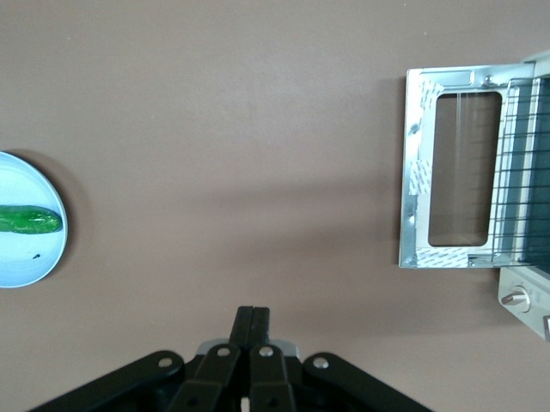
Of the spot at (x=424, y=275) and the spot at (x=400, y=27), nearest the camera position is the spot at (x=400, y=27).
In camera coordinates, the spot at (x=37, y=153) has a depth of 52.0 cm.
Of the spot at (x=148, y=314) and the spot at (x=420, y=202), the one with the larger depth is the spot at (x=148, y=314).
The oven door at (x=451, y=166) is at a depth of 50.9 cm.
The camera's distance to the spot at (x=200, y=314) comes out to 57.2 cm.
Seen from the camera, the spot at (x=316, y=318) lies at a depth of 56.8 cm.
